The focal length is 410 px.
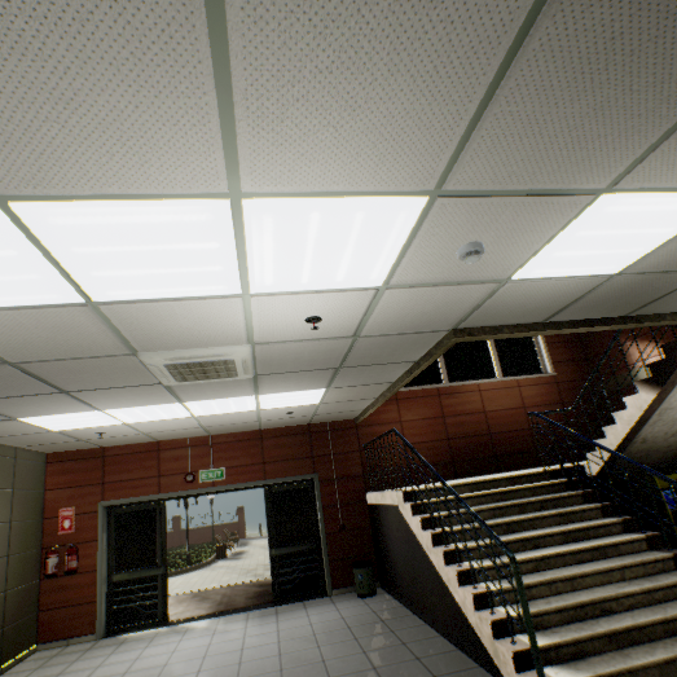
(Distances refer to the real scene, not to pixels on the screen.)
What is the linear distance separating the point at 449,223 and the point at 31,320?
2.80 metres

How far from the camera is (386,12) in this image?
1.35m

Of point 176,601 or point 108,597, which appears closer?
point 108,597

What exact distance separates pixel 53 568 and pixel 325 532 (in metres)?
4.80

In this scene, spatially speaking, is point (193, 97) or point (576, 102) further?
point (576, 102)

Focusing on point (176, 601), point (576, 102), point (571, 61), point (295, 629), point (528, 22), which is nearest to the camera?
point (528, 22)

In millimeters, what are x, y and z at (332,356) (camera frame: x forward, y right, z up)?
(4492, -75, -216)

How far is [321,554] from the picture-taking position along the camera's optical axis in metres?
7.93

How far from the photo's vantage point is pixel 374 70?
152cm

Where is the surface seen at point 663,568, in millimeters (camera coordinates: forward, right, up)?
(4554, 3664, -2616)

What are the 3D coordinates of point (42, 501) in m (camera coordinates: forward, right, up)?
(7.22, -5.39, -2.98)

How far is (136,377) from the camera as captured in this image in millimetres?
4216

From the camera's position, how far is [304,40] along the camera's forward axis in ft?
4.56

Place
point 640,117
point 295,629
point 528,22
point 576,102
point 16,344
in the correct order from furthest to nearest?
point 295,629 → point 16,344 → point 640,117 → point 576,102 → point 528,22

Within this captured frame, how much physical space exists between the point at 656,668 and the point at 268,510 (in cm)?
630

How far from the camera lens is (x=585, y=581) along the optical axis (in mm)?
4364

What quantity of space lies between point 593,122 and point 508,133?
38 centimetres

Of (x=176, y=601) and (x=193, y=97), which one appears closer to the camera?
(x=193, y=97)

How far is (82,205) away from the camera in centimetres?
190

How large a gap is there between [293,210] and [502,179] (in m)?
1.07

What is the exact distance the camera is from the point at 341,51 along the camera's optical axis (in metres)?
1.44

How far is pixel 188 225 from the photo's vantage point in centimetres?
213

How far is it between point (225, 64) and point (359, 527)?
8.12 meters
